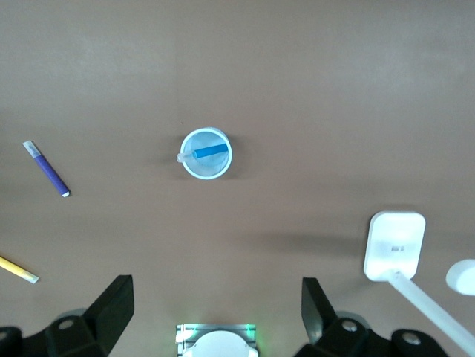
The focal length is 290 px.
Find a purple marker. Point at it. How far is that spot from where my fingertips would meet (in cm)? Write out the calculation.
Where the fingertips would meet: pixel (220, 284), depth ≈ 16.4 cm
Purple marker: pixel (40, 159), depth ≈ 59.0 cm
Forward = object depth − fingertip depth = 59.0 − 16.4 = 42.6 cm
Right of the fingertips ≈ -40.2 cm
Down from the fingertips ≈ -10.1 cm
Straight-line distance = √(forward² + right² + down²) = √(42.6² + (-40.2)² + (-10.1)²) = 59.4 cm
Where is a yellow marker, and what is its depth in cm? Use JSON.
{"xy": [20, 271], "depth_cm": 65.4}
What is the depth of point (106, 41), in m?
0.545
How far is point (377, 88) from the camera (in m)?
0.577
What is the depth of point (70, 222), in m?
0.635
